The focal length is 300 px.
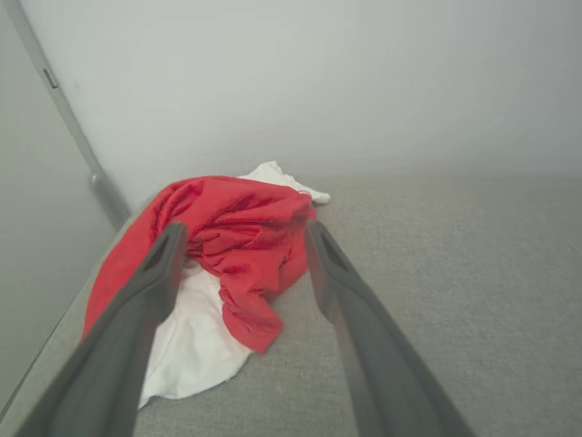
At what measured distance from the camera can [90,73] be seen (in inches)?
19.33

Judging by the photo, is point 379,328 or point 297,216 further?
point 297,216

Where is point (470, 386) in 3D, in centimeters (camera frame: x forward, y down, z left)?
(20.0, 10.8, -11.4)

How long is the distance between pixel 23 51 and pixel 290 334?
0.61 meters

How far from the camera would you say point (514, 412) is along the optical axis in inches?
7.45

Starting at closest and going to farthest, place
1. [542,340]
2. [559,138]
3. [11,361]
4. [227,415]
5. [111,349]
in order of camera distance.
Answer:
[111,349] → [227,415] → [542,340] → [11,361] → [559,138]

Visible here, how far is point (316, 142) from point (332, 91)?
0.10 m

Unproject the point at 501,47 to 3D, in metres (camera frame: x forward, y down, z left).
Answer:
(0.445, -0.250, -0.307)

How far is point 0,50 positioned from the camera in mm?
386

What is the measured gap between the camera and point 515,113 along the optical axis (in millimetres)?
508

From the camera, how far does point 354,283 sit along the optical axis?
0.08 metres

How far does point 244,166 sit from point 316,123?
171 mm

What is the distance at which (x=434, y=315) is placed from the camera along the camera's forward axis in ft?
0.78

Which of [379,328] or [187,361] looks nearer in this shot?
[379,328]

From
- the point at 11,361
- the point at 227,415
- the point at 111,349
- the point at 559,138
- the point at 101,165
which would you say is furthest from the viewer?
the point at 101,165

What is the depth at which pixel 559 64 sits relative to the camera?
45.5cm

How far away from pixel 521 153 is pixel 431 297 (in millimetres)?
462

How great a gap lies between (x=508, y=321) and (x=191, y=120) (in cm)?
54.1

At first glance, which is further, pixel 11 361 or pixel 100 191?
pixel 100 191

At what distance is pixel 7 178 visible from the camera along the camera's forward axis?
1.368ft

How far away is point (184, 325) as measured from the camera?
8.68 inches

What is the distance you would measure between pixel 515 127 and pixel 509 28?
0.541 ft

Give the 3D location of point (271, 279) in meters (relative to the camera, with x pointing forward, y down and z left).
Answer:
(0.216, 0.044, 0.015)
